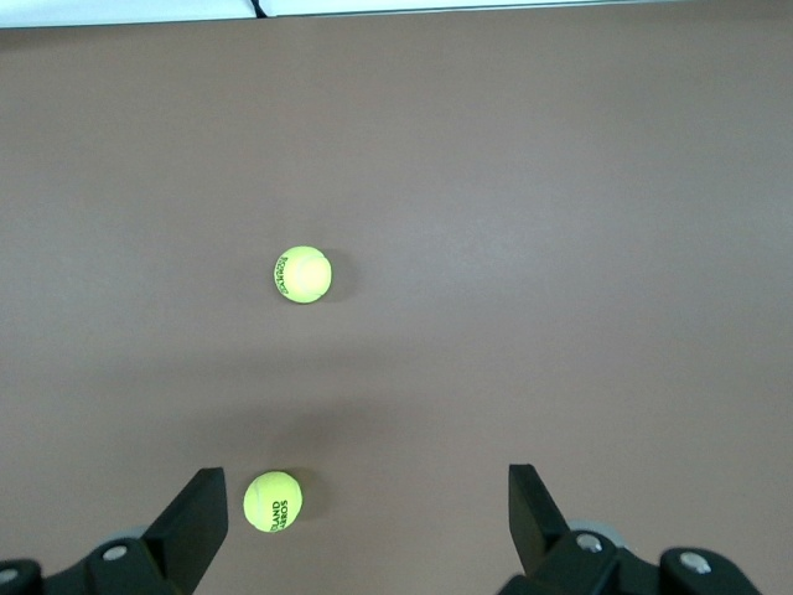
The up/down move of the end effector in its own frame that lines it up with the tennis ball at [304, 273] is five centimetres up.
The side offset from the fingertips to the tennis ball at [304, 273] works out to nine centimetres to the left.
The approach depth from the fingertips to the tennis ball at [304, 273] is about thirty-nine centimetres.
